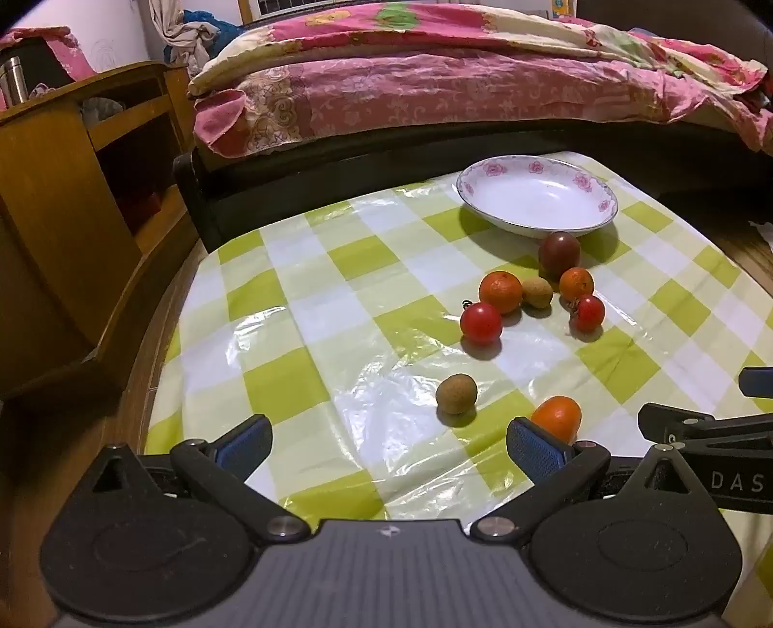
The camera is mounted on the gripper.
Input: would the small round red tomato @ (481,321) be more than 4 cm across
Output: no
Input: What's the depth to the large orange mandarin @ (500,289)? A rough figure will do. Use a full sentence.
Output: The camera sees the large orange mandarin @ (500,289) at a depth of 25 cm.
